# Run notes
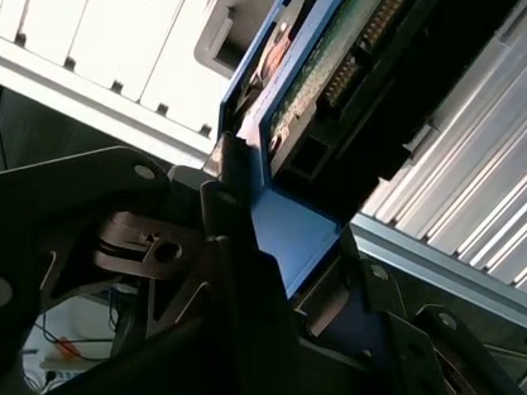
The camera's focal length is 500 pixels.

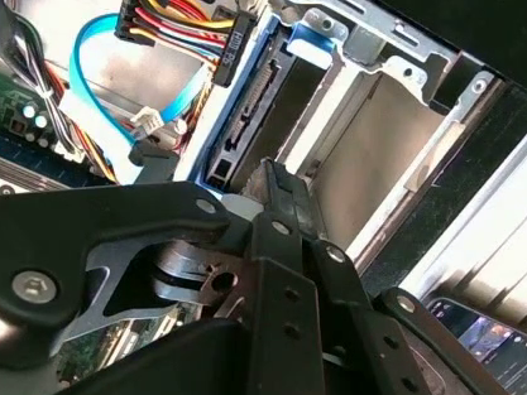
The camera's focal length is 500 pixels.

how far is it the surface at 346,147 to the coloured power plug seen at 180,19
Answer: 19.0 centimetres
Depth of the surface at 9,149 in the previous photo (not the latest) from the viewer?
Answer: 123.3 centimetres
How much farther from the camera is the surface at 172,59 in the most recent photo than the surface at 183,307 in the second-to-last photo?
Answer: 24.2 centimetres
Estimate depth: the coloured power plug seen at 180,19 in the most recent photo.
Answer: 16.9 centimetres
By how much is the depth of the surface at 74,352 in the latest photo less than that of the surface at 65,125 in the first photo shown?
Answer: 78.4 centimetres
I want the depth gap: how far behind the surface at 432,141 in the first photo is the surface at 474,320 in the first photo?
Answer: 114.4 centimetres
